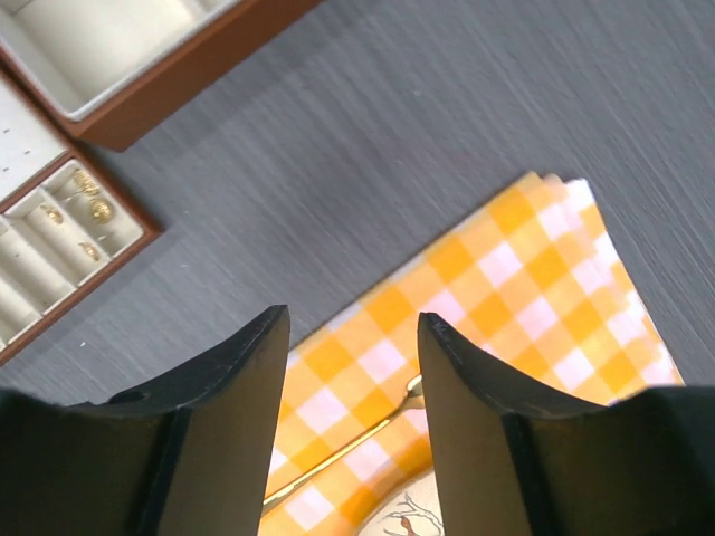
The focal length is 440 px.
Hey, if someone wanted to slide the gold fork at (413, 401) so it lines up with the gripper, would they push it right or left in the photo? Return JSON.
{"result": "left"}

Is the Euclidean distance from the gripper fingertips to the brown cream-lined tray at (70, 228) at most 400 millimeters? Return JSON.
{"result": true}

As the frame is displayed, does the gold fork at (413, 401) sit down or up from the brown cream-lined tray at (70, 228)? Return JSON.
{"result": "down"}

